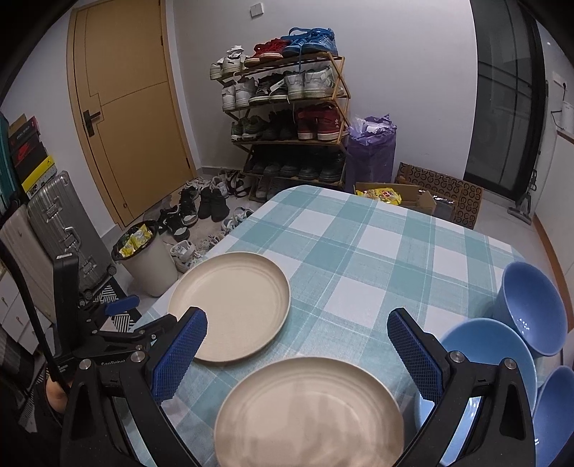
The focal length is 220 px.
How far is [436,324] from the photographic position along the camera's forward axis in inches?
10.38

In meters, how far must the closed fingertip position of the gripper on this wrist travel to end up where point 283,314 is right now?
0.17

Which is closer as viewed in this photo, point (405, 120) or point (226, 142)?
point (405, 120)

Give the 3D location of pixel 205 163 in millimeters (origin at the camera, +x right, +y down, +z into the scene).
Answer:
(-900, -831, 1901)

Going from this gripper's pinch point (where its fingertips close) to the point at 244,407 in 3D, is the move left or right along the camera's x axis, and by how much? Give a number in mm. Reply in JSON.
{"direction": "left", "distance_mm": 62}

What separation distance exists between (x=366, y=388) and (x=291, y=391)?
8.5 cm

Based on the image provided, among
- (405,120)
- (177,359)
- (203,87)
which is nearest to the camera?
(177,359)

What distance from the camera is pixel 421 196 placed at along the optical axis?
0.86m

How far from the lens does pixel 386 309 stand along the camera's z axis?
0.30 metres

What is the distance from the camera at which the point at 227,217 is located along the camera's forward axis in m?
1.31

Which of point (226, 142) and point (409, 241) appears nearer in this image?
point (409, 241)

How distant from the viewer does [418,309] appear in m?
0.29

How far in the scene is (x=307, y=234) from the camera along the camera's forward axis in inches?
17.23

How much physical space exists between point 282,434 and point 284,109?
52.10 inches

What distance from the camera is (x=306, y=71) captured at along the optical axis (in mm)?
721

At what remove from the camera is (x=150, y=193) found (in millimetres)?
1566

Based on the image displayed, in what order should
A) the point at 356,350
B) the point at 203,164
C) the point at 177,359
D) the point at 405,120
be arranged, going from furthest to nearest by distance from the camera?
the point at 203,164 → the point at 405,120 → the point at 356,350 → the point at 177,359

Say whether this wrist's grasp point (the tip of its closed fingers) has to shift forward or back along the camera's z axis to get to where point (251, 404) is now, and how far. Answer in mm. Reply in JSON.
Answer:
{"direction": "forward", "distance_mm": 74}

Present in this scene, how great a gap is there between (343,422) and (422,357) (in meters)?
0.18

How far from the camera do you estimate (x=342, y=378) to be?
215 mm

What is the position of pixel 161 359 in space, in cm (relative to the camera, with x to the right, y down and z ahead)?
(-5.1, 4.2, 6.4)

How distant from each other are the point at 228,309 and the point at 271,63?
1.04 meters

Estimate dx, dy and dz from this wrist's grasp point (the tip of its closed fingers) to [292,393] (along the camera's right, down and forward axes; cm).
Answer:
(-0.7, 12.9, 8.4)

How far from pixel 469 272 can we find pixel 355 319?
0.828ft

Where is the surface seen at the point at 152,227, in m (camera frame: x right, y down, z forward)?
(-0.647, -0.092, 0.829)

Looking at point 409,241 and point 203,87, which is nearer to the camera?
point 409,241

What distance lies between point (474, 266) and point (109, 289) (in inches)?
62.55
